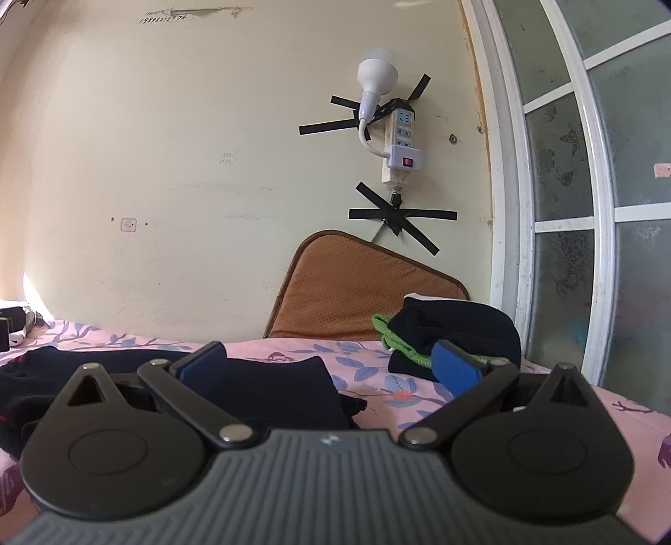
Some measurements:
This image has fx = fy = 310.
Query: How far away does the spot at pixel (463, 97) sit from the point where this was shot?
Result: Around 618 mm.
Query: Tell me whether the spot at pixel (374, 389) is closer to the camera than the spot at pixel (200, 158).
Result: Yep.
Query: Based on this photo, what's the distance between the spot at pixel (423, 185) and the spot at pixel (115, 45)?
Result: Around 776 mm.
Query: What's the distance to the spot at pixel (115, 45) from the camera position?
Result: Around 447 mm.
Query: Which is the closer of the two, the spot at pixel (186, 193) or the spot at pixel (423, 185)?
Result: The spot at pixel (186, 193).
